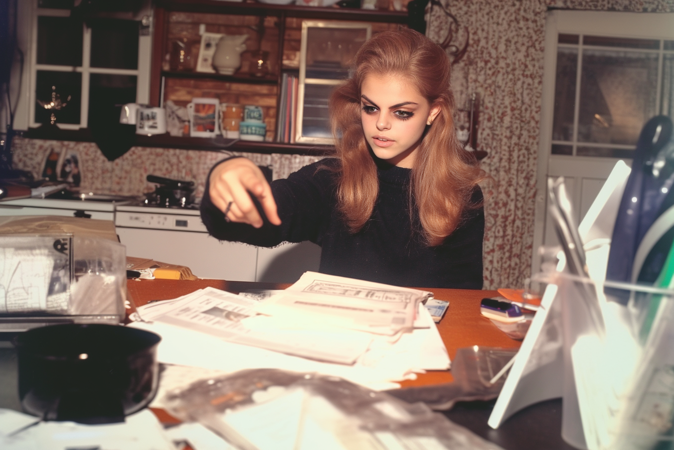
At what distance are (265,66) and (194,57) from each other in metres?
0.49

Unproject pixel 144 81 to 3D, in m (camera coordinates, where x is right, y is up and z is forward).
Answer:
(-1.24, 0.92, 3.29)

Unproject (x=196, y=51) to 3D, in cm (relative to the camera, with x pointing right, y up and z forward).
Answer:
(-91, 112, 331)

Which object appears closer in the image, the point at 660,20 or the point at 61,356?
the point at 61,356

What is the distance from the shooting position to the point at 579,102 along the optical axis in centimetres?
347

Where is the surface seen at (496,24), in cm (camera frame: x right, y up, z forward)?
(102, 128, 326)

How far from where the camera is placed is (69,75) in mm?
3357

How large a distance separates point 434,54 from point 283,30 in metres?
1.94

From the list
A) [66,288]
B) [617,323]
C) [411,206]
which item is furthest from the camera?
[411,206]

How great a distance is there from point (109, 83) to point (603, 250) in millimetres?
3454

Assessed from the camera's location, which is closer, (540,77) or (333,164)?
(333,164)

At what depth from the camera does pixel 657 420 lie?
0.43 m

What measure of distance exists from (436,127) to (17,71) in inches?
120

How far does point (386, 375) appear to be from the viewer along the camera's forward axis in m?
0.58

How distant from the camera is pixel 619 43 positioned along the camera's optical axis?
3389mm

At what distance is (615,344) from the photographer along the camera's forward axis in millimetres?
433

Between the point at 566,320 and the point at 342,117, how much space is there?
1.20 metres

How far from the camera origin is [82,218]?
0.91 meters

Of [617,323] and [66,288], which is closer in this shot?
[617,323]

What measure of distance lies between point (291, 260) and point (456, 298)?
182 centimetres

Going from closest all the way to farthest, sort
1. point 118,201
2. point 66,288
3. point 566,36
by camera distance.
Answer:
point 66,288 < point 118,201 < point 566,36

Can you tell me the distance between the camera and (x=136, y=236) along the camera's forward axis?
108 inches

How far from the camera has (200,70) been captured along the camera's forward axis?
10.7 ft
